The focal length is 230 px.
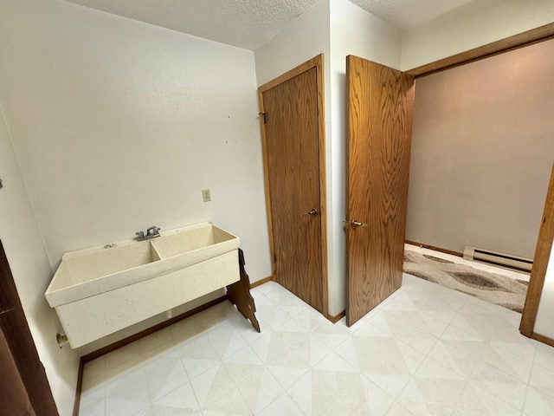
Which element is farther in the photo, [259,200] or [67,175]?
[259,200]

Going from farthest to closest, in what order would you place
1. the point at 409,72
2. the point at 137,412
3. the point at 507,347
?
1. the point at 409,72
2. the point at 507,347
3. the point at 137,412

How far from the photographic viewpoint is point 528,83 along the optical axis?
85.0 inches

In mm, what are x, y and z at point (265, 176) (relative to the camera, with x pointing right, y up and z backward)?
(-115, 310, -2223)

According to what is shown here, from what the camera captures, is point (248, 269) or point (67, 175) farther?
point (248, 269)

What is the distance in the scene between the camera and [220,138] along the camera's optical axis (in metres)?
1.92

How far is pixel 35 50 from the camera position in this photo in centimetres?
125

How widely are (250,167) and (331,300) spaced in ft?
4.42

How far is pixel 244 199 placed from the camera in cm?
215

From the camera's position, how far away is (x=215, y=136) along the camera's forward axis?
1.90 metres

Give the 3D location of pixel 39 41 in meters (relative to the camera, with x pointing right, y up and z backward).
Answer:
(-1.32, 0.92, -1.26)

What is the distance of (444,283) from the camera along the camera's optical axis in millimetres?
2232

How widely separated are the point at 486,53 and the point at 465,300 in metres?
1.89

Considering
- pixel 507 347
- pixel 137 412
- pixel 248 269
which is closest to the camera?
pixel 137 412

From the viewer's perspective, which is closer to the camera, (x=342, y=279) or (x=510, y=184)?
(x=342, y=279)

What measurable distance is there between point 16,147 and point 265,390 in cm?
196

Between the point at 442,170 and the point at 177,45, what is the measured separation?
3.10m

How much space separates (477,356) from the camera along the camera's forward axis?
1436 mm

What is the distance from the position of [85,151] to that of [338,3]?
1825 millimetres

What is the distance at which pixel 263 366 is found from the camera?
147 cm

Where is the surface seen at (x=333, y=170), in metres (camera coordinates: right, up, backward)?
(0.39, 0.26, -1.57)

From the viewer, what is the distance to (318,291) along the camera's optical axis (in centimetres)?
190

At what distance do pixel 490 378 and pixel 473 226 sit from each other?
75.0 inches
